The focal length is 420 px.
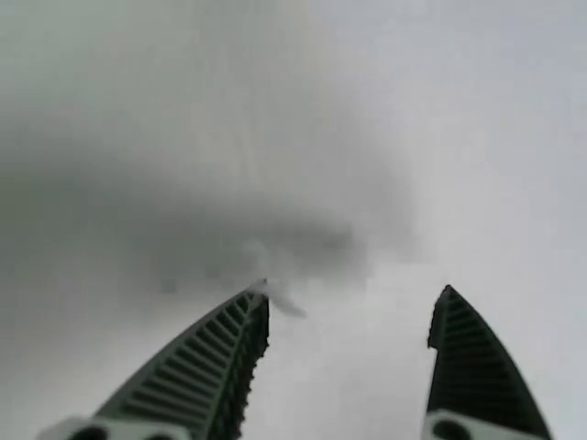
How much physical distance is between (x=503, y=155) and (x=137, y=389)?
0.470 feet

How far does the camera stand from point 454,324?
0.105 metres

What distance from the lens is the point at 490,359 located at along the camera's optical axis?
91 mm

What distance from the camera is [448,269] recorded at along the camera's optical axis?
15.6cm

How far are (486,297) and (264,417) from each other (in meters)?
0.094

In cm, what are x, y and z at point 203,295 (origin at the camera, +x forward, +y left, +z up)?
(13.9, 2.7, -2.7)

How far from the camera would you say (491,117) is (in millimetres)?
152

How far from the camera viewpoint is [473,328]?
0.101m

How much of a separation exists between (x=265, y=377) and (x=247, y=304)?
0.042 metres

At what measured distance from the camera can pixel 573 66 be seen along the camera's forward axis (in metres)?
0.153

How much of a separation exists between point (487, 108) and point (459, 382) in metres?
0.104

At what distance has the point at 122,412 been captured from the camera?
7.9 cm

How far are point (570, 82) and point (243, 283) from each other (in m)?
0.142

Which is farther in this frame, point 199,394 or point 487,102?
point 487,102

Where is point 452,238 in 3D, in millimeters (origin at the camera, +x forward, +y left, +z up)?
(155, -62, -9)

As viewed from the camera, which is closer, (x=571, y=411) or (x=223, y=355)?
(x=223, y=355)

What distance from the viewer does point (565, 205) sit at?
16.2 centimetres

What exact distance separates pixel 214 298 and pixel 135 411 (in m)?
0.061

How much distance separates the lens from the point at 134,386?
0.085 m

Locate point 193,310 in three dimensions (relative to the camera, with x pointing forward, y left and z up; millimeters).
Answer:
(139, 31, -32)
